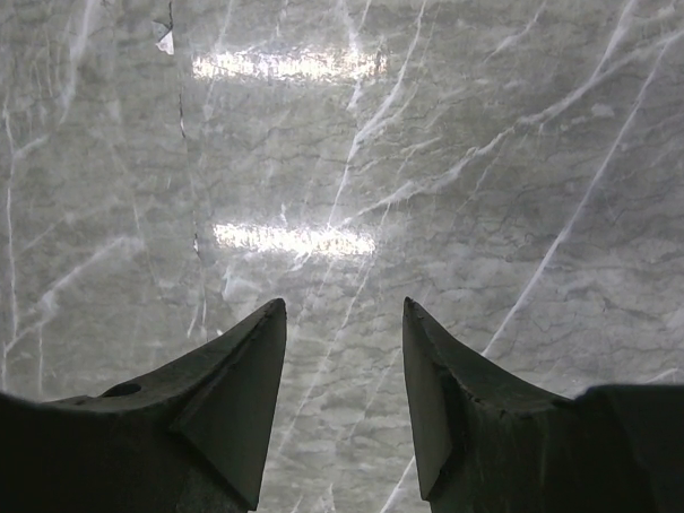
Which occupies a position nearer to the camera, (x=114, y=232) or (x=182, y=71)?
(x=182, y=71)

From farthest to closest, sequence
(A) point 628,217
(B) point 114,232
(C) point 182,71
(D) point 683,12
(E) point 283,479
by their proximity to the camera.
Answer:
(E) point 283,479 → (B) point 114,232 → (C) point 182,71 → (A) point 628,217 → (D) point 683,12

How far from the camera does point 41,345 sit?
12.28 inches

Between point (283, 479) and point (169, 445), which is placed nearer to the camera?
point (169, 445)

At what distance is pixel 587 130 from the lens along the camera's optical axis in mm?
187

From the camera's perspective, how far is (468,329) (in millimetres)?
232

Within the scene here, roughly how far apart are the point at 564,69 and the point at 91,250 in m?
0.27

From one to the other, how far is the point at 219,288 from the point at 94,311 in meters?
0.09

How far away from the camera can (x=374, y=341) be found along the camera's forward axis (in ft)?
0.81

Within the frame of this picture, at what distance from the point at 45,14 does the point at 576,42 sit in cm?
25.2

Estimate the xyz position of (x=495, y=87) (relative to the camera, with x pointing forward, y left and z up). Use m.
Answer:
(0.190, -0.067, 0.073)

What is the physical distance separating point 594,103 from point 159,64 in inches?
7.99

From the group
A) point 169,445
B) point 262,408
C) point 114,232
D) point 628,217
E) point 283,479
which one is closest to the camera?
point 169,445

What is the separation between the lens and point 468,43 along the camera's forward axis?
18.6 cm

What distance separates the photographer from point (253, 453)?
0.11 m

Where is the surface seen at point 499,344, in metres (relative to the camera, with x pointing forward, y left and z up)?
(0.231, -0.083, -0.046)

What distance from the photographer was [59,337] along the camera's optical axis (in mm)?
305

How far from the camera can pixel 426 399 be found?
0.306 feet

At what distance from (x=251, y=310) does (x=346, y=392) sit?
0.07 metres

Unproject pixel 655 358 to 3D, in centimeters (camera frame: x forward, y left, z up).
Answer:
(21.4, -15.6, -5.1)

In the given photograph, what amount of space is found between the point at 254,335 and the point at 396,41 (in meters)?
0.15

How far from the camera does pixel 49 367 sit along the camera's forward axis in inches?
12.52
